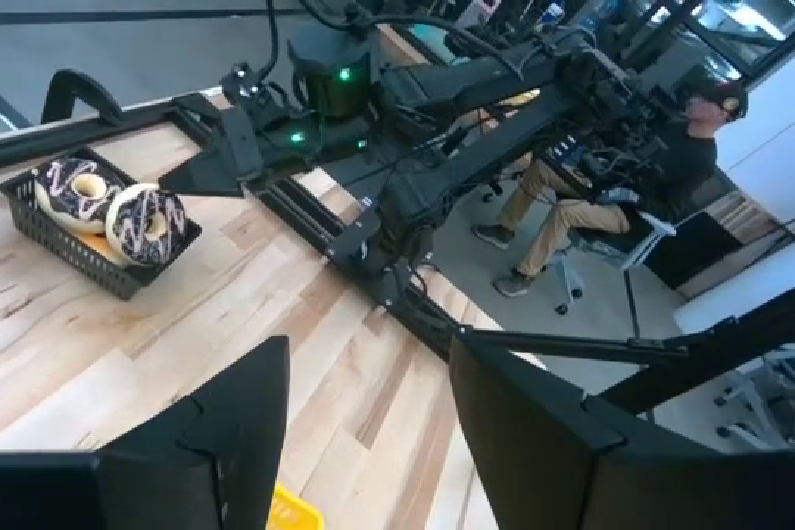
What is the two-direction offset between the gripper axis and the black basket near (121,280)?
To line the gripper up with the black basket near (121,280) in its own frame, it should move 0.215 meters left and 0.111 meters down.
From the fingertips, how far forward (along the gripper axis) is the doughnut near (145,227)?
0.350 meters forward.
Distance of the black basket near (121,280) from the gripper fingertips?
The fingertips are 0.409 meters from the black basket near (121,280).
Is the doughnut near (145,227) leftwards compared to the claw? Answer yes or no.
Yes.
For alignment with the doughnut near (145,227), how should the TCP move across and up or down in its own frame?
To line the gripper up with the doughnut near (145,227) in its own frame, it should move 0.193 meters left and 0.063 meters down.
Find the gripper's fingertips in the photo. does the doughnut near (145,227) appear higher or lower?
The doughnut near (145,227) is higher in the photo.
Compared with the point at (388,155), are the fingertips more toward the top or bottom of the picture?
The fingertips are closer to the bottom edge than the point at (388,155).
